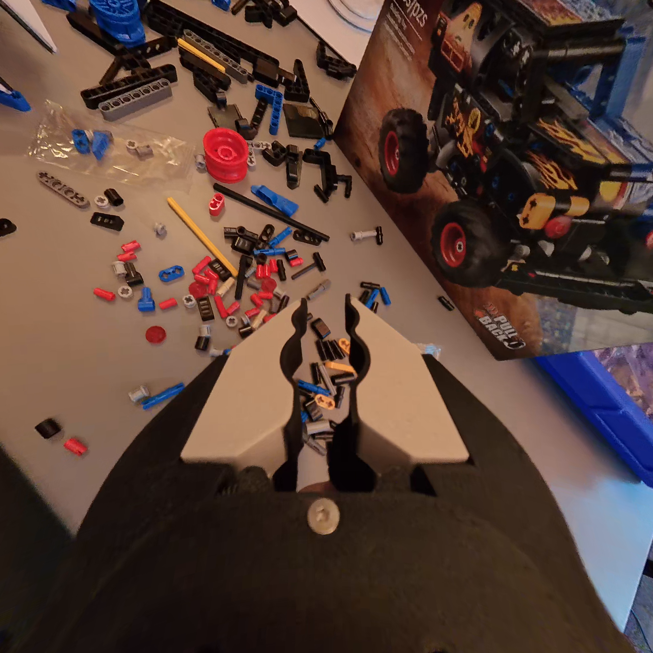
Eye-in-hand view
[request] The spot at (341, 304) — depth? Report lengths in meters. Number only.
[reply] 0.220
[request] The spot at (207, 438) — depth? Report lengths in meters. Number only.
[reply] 0.066
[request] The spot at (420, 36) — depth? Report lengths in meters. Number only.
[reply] 0.163
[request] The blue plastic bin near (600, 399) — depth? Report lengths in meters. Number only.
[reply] 0.228
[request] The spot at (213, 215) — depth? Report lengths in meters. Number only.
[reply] 0.202
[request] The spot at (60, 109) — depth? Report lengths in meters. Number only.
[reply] 0.184
